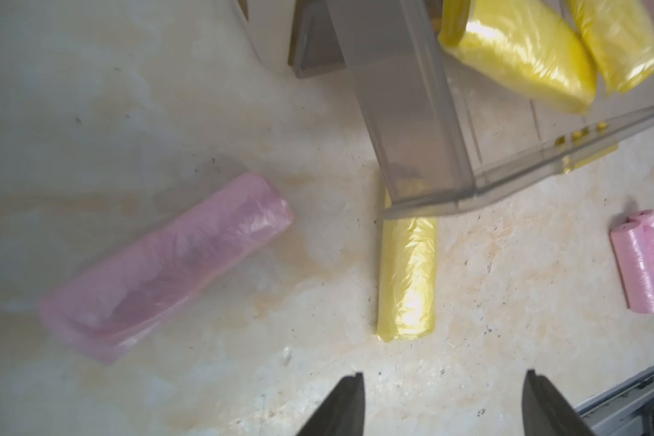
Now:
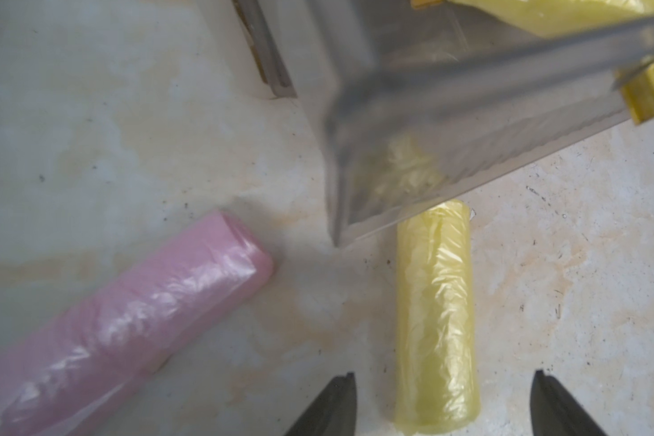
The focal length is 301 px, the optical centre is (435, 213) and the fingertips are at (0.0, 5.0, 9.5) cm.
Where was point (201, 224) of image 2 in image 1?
[245, 181]
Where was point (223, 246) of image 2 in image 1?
[267, 202]
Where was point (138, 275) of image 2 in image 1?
[201, 217]
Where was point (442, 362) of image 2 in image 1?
[414, 296]
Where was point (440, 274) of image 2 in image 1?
[417, 235]
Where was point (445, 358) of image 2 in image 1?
[416, 294]
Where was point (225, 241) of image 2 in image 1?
[268, 198]
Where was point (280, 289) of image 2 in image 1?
[293, 236]
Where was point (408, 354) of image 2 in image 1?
[392, 290]
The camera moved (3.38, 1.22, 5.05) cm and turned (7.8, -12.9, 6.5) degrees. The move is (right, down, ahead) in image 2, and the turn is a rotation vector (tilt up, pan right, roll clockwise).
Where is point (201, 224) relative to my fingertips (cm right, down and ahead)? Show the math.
Same point in image 1: (245, 181)
Lens distortion: small
Corrected for the turn = (245, 181) rotated by (-7.8, 12.9, -6.5) degrees = (329, 239)
Parallax in x = 329 − 201 = 128 px
Pixels from centre = 329 − 435 = -106 px
Depth = (focal length × move right − pixels from centre × move ahead) / parallax = (301 × 3.38 − (-106) × 5.05) / 128 = (1017.38 − (-535.3)) / 128 = 1552.68 / 128 = 12.1 cm
Right of the camera = (x − centre x) × depth / focal length = (201 − 435) × 12.1 / 301 = -9.4 cm
Down from the camera = (y − centre y) × depth / focal length = (224 − 213) × 12.1 / 301 = 0.4 cm
Offset = (right, down, depth) − fingertips = (-9.4, 0.4, 12.1) − (0.0, 5.0, 9.5) = (-9.4, -4.6, 2.6) cm
Between the fingers? no
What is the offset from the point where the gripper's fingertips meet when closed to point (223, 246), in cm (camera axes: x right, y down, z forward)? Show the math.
Same point in image 1: (267, 202)
Lens distortion: small
Corrected for the turn = (267, 202) rotated by (-7.8, 12.9, -6.5) degrees = (348, 256)
Parallax in x = 348 − 223 = 125 px
Pixels from centre = 348 − 435 = -87 px
Depth = (focal length × move right − pixels from centre × move ahead) / parallax = (301 × 3.38 − (-87) × 5.05) / 125 = (1017.38 − (-439.35)) / 125 = 1456.73 / 125 = 11.7 cm
Right of the camera = (x − centre x) × depth / focal length = (223 − 435) × 11.7 / 301 = -8.2 cm
Down from the camera = (y − centre y) × depth / focal length = (246 − 213) × 11.7 / 301 = 1.3 cm
Offset = (right, down, depth) − fingertips = (-8.2, 1.3, 11.7) − (0.0, 5.0, 9.5) = (-8.2, -3.7, 2.2) cm
Between the fingers? no
